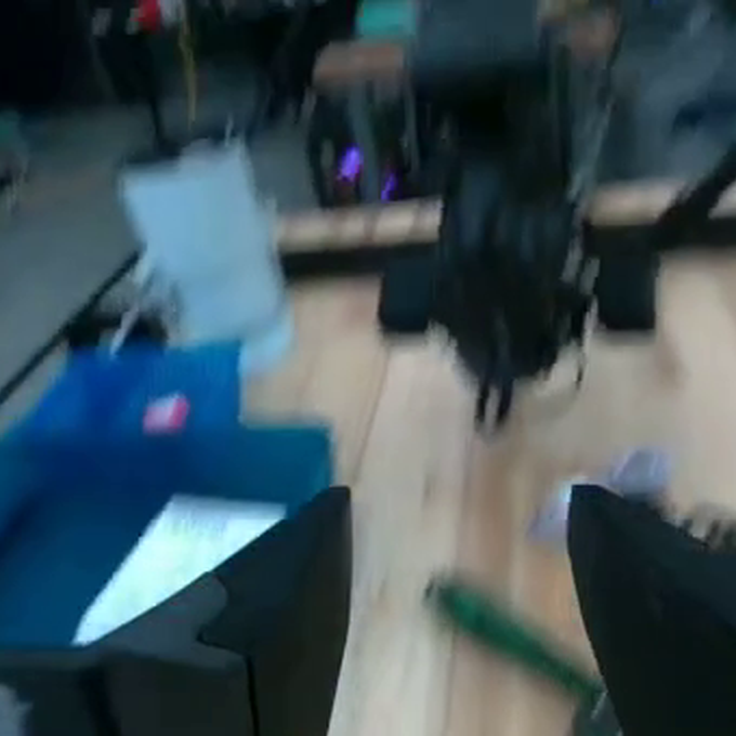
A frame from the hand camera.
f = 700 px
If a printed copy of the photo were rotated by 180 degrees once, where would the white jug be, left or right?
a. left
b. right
b
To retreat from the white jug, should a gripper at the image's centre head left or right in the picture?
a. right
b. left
a
